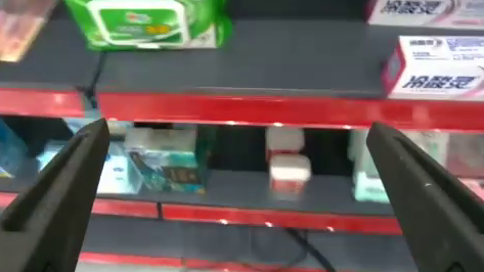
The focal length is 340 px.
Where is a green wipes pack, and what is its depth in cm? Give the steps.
Position in the image: (146, 1)
Opposite edges: (67, 3), (223, 3)
Apparent size = 223 - 67 = 156 px
Real size: about 18.7 cm
Depth = focal length * real size / apparent size = 340 * 18.7 / 156 = 40.8 cm
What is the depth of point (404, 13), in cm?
43.3
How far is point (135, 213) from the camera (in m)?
0.785
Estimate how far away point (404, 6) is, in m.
0.425
